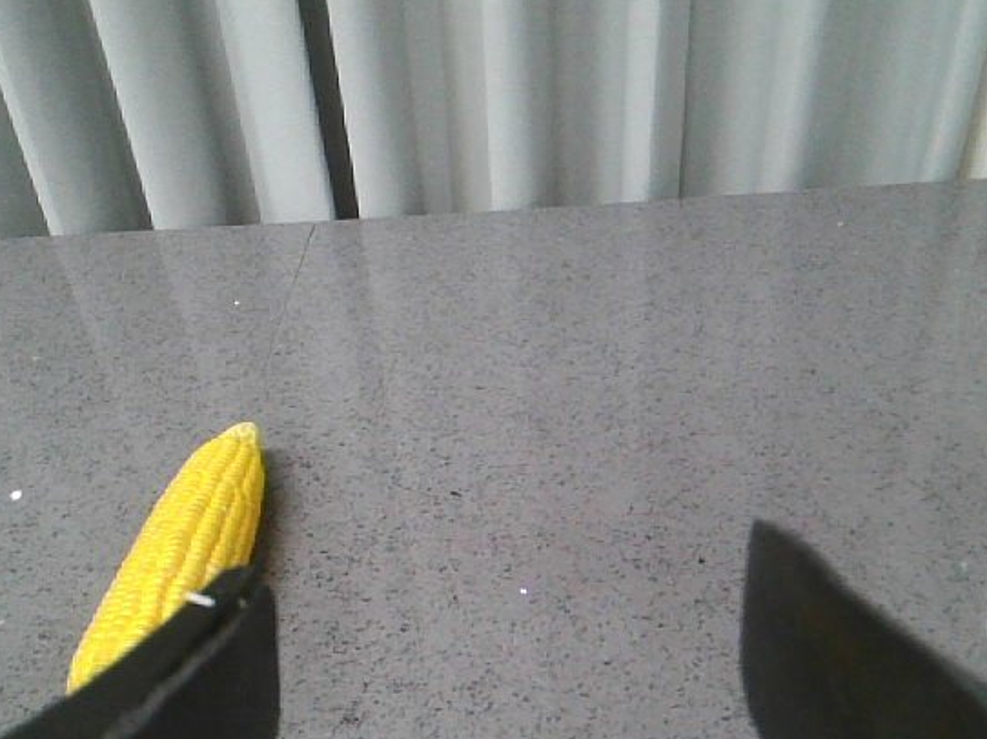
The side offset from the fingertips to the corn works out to 5.1 inches to the left.
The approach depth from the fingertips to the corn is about 9.1 inches.
